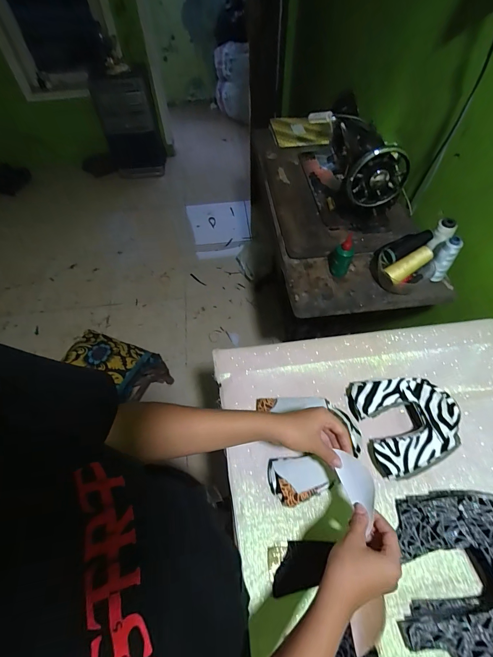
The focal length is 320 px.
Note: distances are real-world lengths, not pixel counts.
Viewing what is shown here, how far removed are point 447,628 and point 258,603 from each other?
0.790ft

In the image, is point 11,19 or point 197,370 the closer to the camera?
point 197,370

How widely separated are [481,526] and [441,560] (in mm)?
85

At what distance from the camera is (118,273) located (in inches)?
70.71

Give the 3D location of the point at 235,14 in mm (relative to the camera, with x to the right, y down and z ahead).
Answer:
(-73, -2066, 2100)

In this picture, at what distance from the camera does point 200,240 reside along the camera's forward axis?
6.799ft

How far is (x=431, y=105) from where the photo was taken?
930 mm

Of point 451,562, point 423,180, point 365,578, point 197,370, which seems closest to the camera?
point 365,578

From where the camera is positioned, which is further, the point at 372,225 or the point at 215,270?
the point at 215,270

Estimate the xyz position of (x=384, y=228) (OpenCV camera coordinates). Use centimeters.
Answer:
(36.5, -26.5, 84.7)

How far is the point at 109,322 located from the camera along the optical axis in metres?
1.592

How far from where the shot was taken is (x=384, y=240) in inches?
32.50

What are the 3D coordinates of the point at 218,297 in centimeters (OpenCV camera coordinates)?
(-14.7, -16.5, 170.9)

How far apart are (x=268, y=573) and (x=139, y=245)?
178.9 centimetres

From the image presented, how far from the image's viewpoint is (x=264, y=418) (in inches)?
16.79

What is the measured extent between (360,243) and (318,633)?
77.5 centimetres

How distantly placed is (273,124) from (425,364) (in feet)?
3.203

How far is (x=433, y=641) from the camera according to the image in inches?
15.92

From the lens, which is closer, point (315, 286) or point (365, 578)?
point (365, 578)

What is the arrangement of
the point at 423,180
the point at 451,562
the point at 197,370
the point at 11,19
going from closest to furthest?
the point at 451,562 → the point at 423,180 → the point at 197,370 → the point at 11,19

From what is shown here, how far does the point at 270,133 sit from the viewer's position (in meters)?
1.222

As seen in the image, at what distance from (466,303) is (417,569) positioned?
0.608m

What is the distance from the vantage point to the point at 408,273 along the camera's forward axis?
2.379 ft
